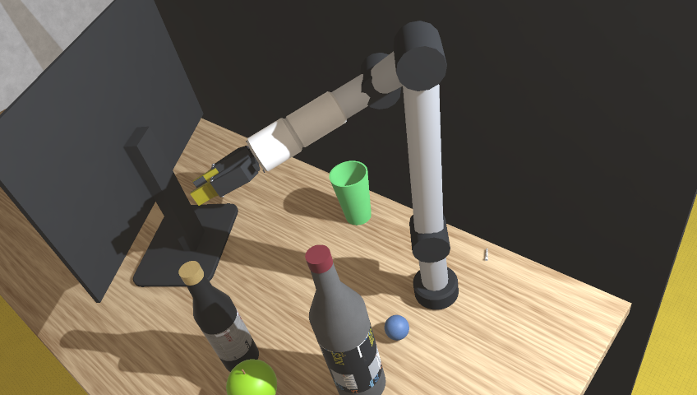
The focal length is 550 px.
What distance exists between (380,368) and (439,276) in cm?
17.5

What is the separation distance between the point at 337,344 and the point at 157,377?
0.390m

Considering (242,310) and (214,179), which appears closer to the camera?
(214,179)

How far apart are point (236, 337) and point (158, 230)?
431 mm

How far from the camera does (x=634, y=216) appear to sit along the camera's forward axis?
103.4cm

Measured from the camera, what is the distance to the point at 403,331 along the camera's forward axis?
864 millimetres

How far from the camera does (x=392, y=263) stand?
39.55 inches

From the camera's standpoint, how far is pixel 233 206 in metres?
1.187

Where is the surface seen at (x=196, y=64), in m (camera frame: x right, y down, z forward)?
(-0.503, -0.438, 1.822)

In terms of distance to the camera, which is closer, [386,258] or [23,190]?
[23,190]

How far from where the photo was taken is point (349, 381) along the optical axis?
0.770 meters

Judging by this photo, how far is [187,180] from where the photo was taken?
1304 mm

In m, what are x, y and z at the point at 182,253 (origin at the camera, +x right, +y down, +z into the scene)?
(-0.336, 0.112, 1.113)

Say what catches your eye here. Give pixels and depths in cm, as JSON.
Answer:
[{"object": "cup", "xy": [353, 193], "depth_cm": 102.3}, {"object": "monitor", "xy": [111, 154], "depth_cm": 90.5}, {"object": "ball", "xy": [396, 327], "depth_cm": 86.2}, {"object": "bottle", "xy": [343, 329], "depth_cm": 69.1}]

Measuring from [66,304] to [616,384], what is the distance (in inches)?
51.18

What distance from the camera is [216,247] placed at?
1107mm

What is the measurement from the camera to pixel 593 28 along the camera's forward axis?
2.824ft
